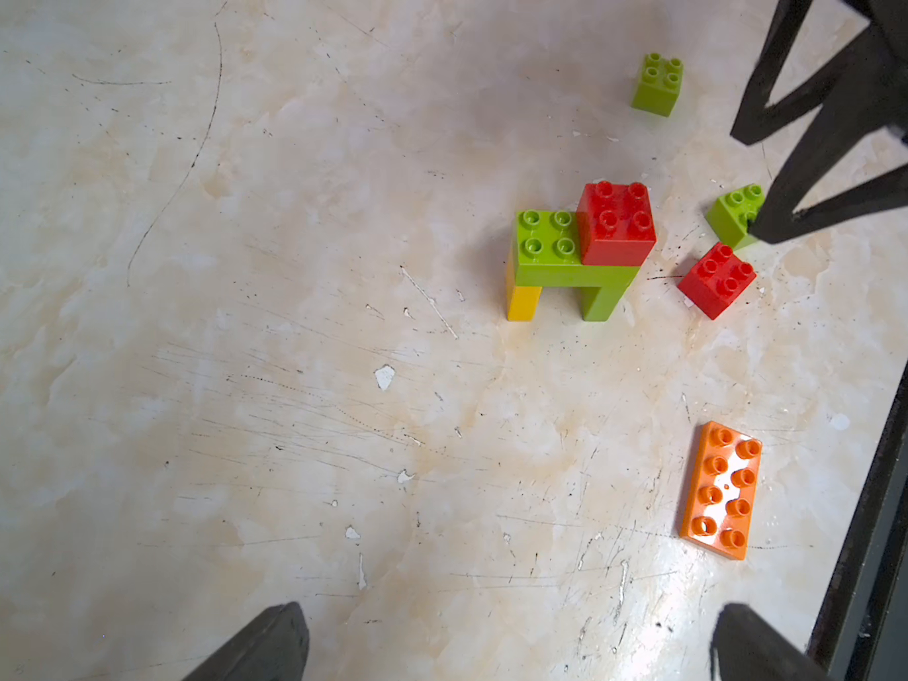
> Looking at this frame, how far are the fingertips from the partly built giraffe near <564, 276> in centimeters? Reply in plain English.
The partly built giraffe near <564, 276> is 17.2 centimeters away.
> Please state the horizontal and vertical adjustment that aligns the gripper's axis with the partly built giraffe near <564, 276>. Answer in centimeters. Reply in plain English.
The in-plane displacement from the gripper axis to the partly built giraffe near <564, 276> amounts to 3.3 centimeters to the right and 2.9 centimeters up.
